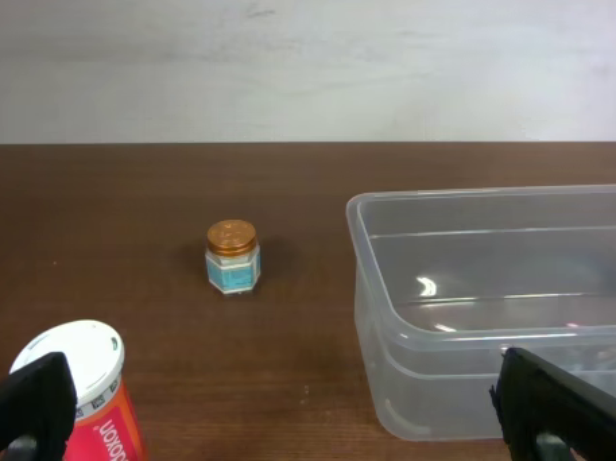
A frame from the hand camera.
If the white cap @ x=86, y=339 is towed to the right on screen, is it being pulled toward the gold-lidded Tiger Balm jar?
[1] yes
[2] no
[1]
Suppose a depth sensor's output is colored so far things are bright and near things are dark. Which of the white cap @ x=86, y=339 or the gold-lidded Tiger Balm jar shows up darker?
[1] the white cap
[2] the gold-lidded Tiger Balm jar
[1]
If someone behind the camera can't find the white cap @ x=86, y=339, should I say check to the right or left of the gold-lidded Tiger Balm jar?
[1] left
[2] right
[1]
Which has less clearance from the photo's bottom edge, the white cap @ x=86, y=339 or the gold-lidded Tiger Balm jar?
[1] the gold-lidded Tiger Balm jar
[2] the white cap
[2]
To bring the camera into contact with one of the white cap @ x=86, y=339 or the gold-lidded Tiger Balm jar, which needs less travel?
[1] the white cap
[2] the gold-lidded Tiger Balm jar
[1]
